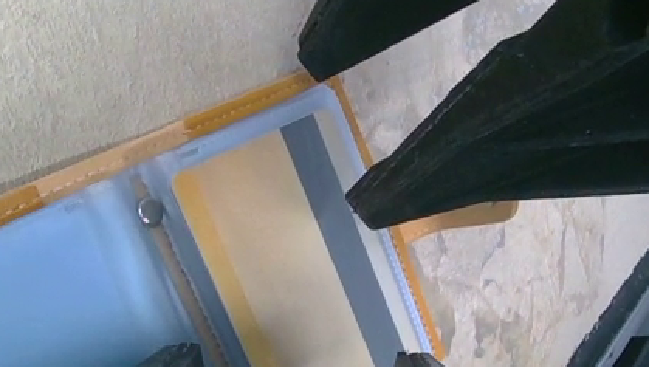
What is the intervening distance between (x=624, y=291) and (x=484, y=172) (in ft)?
0.868

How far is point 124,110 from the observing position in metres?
0.157

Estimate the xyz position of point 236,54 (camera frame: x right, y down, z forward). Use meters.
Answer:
(-0.024, -0.034, 0.185)

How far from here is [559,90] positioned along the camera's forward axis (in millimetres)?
114

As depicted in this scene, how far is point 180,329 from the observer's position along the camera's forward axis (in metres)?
0.144

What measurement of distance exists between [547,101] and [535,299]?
0.610 feet

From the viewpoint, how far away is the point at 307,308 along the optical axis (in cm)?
16.5

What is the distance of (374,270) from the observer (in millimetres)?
183

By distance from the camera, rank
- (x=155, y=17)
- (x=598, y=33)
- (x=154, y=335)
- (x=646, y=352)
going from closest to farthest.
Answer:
(x=598, y=33)
(x=154, y=335)
(x=155, y=17)
(x=646, y=352)

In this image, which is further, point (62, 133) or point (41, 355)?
point (62, 133)

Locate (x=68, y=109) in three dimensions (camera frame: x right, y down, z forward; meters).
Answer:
(-0.055, -0.016, 0.147)

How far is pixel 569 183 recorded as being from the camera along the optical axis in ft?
0.488

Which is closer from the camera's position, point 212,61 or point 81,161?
point 81,161

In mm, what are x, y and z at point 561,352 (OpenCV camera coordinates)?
(107, 77, 295)

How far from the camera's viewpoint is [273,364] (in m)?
0.155

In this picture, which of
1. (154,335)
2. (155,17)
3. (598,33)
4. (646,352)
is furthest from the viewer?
(646,352)

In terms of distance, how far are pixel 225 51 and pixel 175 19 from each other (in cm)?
1.6

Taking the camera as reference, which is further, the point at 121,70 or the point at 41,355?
the point at 121,70

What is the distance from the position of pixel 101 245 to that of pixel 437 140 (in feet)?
0.232

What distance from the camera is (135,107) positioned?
159 mm

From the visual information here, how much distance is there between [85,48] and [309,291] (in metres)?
0.076

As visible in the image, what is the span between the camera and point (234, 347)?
5.94 inches

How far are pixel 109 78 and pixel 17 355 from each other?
0.219 feet
